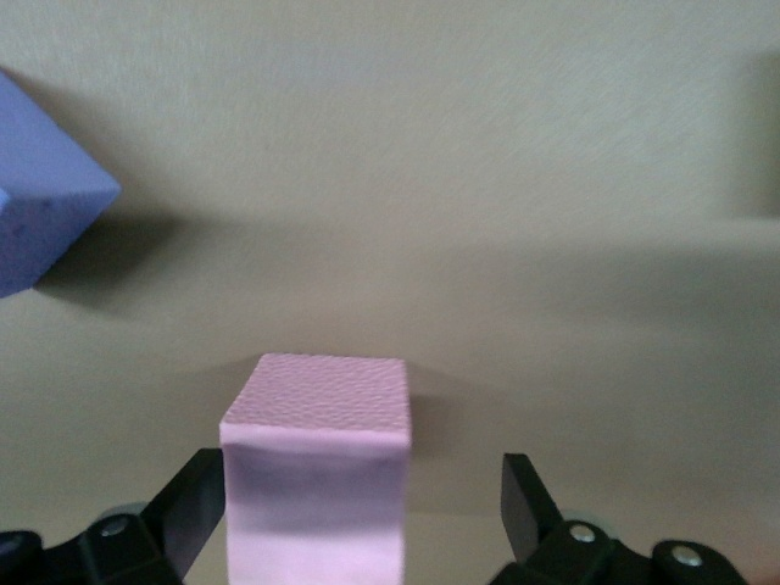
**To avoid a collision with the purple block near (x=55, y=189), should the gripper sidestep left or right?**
Right

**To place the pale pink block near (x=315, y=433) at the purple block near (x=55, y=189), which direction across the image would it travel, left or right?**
Left

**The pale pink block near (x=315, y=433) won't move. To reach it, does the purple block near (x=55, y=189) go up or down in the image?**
Down

